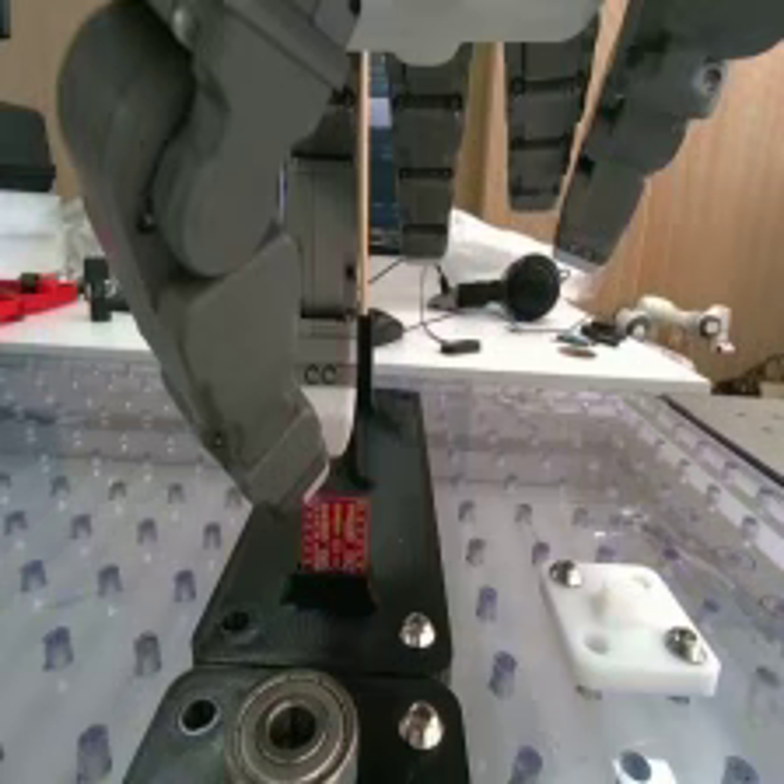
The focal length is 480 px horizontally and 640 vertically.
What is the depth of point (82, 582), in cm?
15.5
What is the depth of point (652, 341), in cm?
242.8
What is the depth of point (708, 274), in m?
2.65
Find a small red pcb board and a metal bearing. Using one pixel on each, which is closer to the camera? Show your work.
Small red pcb board: at (337, 530), depth ~ 14.3 cm
Metal bearing: at (295, 729), depth ~ 9.2 cm
Comparison: 9.2 < 14.3
Answer: metal bearing
